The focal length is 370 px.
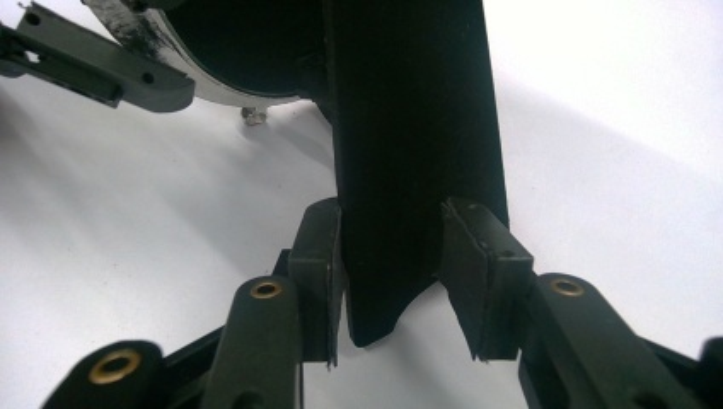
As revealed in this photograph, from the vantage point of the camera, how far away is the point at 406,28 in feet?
0.304

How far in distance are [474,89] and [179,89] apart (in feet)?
0.281

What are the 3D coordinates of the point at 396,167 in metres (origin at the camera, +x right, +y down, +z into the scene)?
(0.009, -0.009, 0.097)

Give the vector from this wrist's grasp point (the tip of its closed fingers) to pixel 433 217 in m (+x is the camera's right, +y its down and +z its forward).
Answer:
(0.012, -0.003, -0.006)

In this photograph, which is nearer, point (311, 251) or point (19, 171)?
point (311, 251)

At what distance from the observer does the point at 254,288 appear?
0.068 metres

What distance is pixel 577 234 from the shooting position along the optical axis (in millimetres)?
153

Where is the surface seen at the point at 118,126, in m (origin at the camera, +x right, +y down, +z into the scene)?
(-0.115, -0.037, 0.174)

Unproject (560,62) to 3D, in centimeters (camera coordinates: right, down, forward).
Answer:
(11.5, -8.2, 21.3)

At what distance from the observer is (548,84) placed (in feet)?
0.663

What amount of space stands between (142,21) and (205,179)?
0.071 meters

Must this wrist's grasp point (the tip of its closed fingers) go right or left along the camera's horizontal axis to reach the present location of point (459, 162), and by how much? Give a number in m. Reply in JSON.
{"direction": "right", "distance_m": 0.020}

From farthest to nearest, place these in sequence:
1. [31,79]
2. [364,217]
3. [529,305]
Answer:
[31,79] > [364,217] > [529,305]

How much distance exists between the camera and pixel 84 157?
16.4cm

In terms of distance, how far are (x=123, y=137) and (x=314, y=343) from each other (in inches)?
6.00

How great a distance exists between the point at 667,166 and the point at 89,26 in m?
0.318

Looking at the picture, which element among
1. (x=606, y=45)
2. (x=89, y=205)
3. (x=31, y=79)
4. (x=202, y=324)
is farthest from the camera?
(x=606, y=45)

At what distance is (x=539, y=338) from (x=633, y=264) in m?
0.112

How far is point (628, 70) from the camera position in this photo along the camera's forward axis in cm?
21.1

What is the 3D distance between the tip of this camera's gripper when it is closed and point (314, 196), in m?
0.054

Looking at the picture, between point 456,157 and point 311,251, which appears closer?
point 311,251

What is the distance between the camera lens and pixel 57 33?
94 millimetres

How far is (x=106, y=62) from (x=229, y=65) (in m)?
0.035

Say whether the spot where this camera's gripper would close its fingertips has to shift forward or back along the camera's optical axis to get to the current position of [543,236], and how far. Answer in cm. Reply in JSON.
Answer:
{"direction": "forward", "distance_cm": 3.9}

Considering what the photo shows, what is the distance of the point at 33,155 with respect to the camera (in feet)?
0.535

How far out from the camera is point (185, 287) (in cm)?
13.5

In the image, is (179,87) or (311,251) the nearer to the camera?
(311,251)
